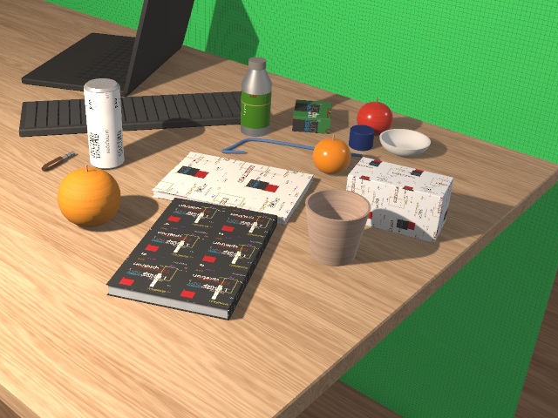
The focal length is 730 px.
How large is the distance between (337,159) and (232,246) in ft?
0.894

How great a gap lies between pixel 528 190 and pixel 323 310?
46.8 centimetres

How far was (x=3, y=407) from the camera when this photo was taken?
70.24 inches

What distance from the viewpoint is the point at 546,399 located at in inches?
75.49

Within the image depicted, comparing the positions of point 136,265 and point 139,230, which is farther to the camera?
point 139,230

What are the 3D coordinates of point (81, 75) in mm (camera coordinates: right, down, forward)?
(-398, -270, 1459)

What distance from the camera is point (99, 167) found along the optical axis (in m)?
1.131

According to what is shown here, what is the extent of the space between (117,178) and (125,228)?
147 mm

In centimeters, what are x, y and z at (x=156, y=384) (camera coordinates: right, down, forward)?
(-12.4, 17.8, 73.6)

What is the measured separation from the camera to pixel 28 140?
1214 mm

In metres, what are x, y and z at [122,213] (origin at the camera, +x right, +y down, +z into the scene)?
(-0.221, 0.007, 1.023)

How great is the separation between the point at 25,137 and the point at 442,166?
2.293 feet

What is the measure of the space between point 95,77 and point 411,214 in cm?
76.7

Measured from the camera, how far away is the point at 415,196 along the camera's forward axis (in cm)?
97.7

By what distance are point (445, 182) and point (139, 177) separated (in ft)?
1.506

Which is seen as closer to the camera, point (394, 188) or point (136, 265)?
point (136, 265)

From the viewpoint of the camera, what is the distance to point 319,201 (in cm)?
95.6

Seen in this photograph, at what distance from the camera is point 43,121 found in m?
1.243

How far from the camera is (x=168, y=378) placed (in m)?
0.745

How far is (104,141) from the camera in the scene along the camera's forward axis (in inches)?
43.61

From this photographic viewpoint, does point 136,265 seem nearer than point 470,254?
Yes
